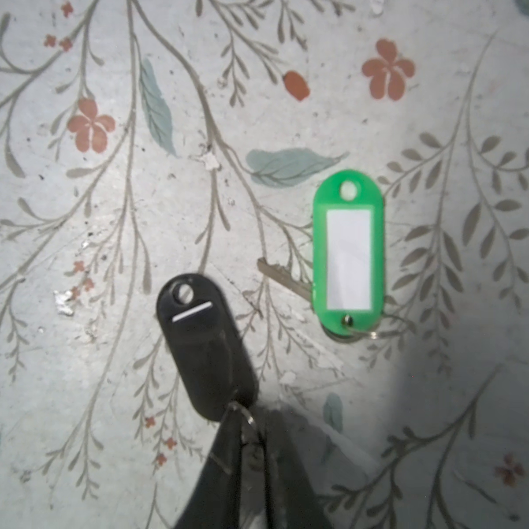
Specify the displacement of the fingertips to the green tag @ (347, 292), resolved along the gripper's left-right, up-down and forward-back axes. Reply in plain English. Answer: Move 3.1 centimetres right, 3.6 centimetres up and 1.7 centimetres forward.
How far the fingers are from the black tag @ (191, 309)? Reply in plain English. Answer: Distance is 4.0 centimetres.
